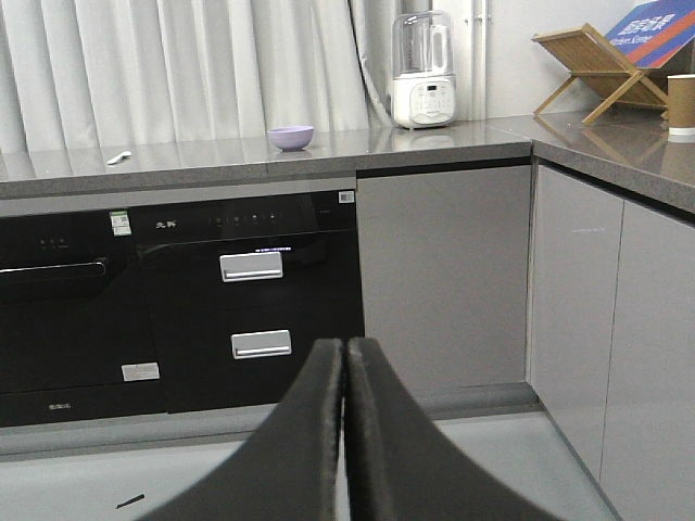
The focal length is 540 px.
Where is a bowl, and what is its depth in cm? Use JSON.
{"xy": [288, 138], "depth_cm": 148.4}
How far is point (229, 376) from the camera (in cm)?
156.9
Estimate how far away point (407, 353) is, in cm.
157.6
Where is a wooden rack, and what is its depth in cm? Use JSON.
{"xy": [582, 49], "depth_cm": 160.0}
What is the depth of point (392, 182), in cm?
140.8
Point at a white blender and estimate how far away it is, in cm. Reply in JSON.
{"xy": [424, 86], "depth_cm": 173.9}
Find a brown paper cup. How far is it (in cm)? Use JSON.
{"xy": [679, 127], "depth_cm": 129.1}
